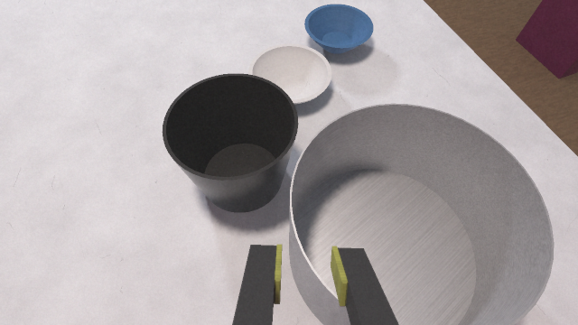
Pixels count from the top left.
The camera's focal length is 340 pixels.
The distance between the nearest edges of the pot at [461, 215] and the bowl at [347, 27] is 5.6 inches.
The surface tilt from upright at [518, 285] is 0 degrees.
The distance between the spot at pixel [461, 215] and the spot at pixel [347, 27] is 10.4 inches.
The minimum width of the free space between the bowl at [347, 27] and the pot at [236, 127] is 5.1 inches.
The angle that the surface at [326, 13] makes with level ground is 52 degrees.
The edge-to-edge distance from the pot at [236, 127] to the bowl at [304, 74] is 1.4 inches.
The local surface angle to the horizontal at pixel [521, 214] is 90 degrees.
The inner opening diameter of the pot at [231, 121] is 3.8 inches.
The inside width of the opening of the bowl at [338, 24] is 2.9 inches.
